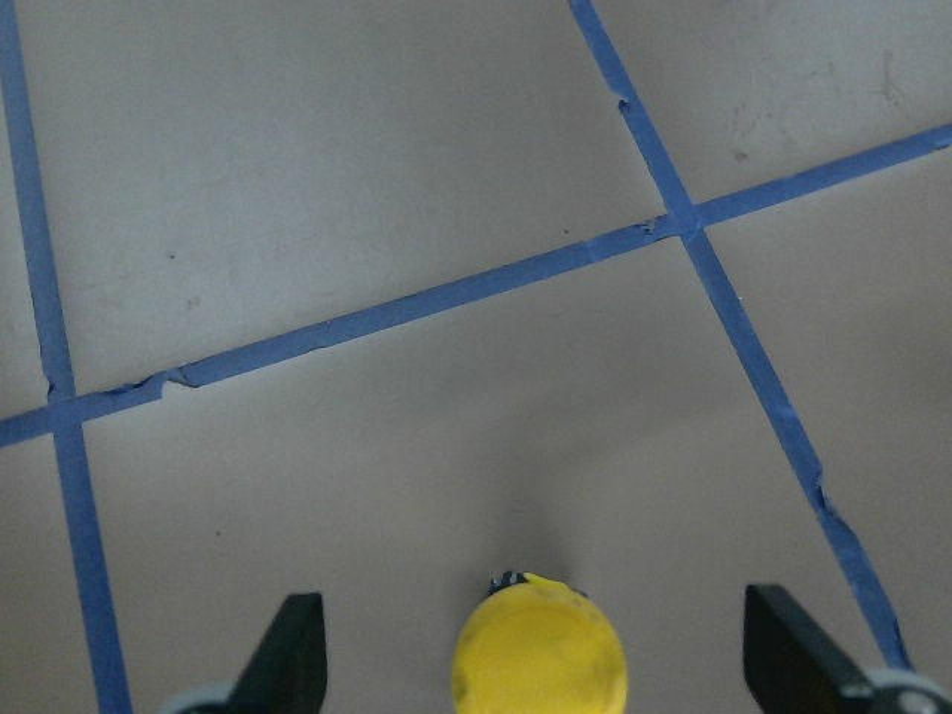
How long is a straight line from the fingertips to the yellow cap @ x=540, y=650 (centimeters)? That's about 1.4 cm.
